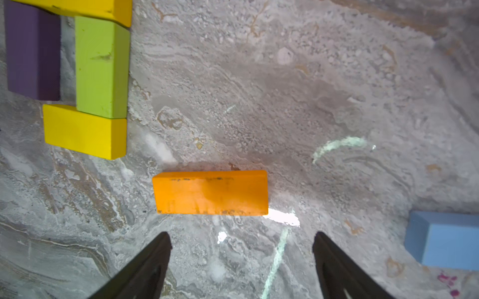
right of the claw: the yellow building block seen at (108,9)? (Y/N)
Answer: N.
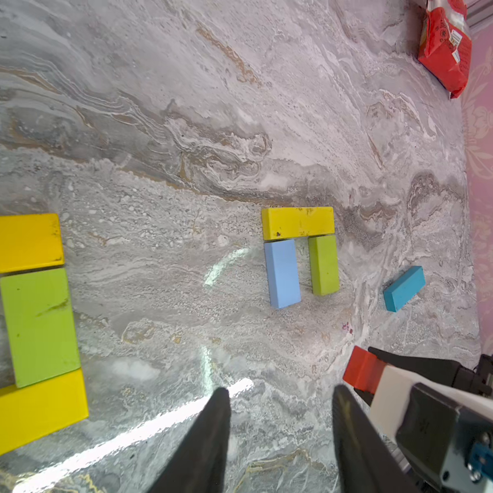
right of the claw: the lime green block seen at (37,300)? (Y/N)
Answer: N.
